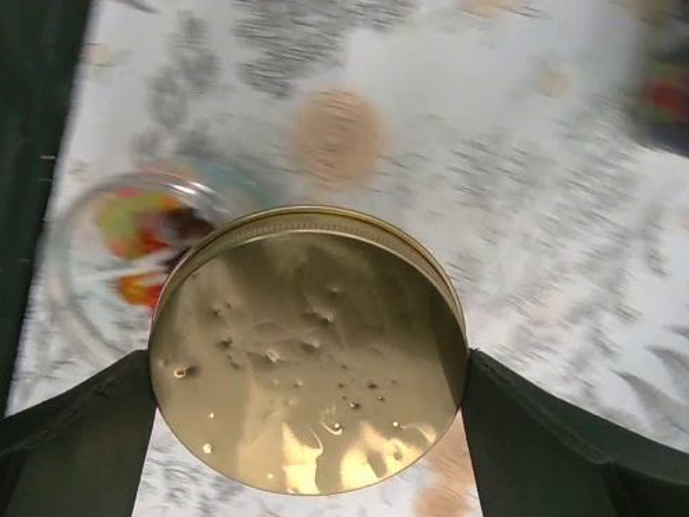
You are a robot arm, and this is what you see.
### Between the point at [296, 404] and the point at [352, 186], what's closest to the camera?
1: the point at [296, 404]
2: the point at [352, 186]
1

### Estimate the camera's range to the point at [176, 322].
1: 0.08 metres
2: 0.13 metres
2

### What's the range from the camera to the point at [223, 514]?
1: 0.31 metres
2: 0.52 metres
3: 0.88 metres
1

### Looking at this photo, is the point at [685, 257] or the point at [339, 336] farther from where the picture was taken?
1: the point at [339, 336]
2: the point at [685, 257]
2

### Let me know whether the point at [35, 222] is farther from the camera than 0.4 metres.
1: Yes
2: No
2

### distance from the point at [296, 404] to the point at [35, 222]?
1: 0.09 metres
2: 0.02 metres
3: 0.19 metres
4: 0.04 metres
3

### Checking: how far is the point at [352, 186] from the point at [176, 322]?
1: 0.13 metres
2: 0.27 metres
1

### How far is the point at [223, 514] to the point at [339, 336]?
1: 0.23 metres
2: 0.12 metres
1

